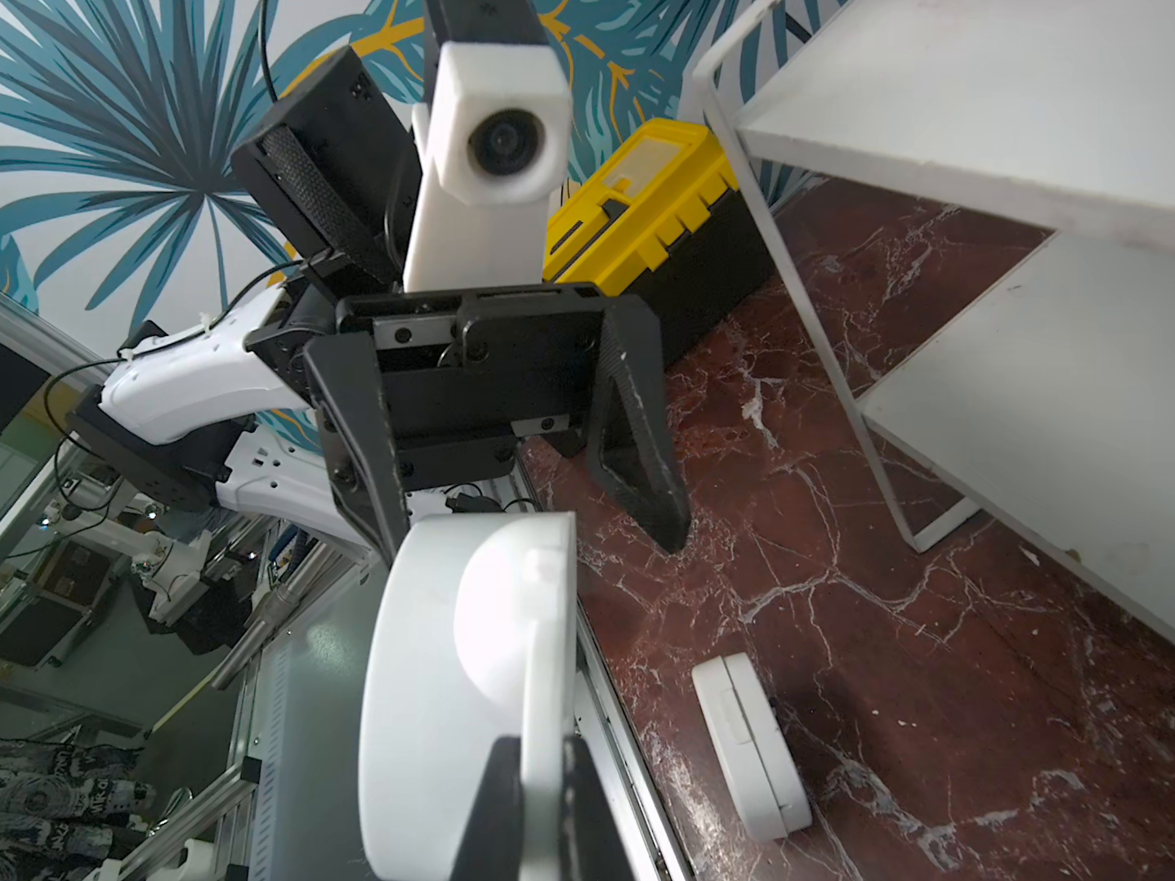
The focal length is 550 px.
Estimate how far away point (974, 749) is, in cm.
32.7
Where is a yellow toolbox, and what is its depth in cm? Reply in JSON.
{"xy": [654, 234], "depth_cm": 55.9}
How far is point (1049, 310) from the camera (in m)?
0.269
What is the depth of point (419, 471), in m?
0.213
